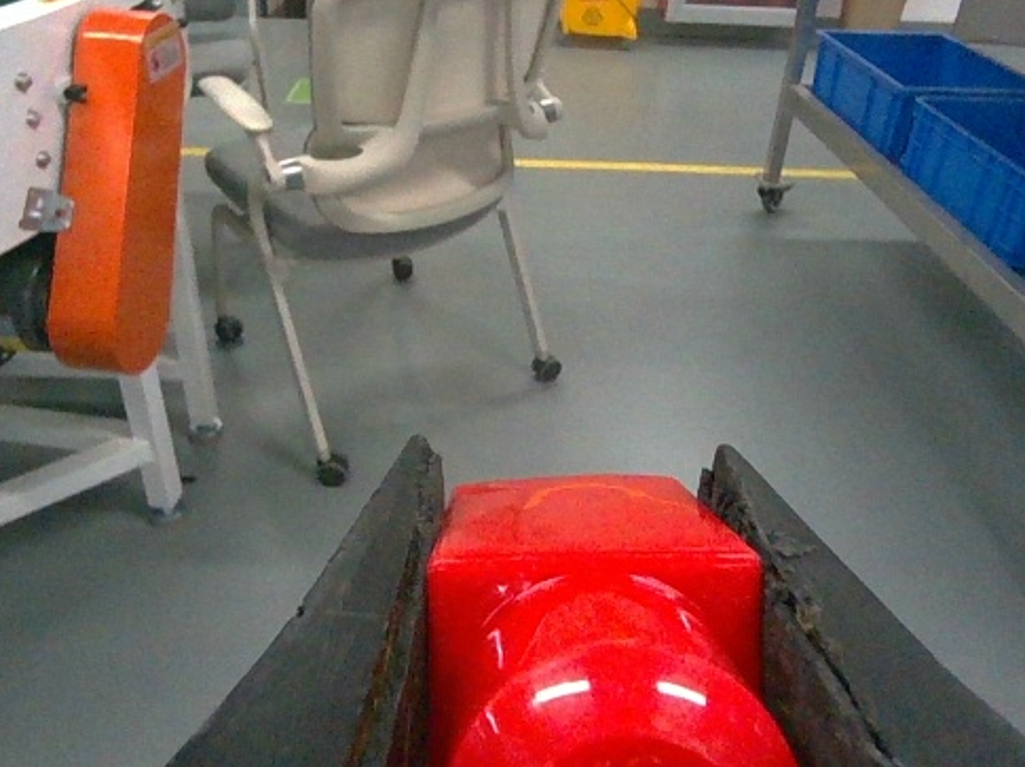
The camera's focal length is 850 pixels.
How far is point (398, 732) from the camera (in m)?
0.063
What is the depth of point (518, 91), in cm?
134.5
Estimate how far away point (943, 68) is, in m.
2.130
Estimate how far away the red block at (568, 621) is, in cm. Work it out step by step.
Physical span ≈ 2.9 cm
Edges: (430, 621), (761, 621)
Span in pixels = 761 - 430 = 331 px
Distance = focal length · physical span / span in pixels = 850 · 2.9 / 331 = 7.4 cm
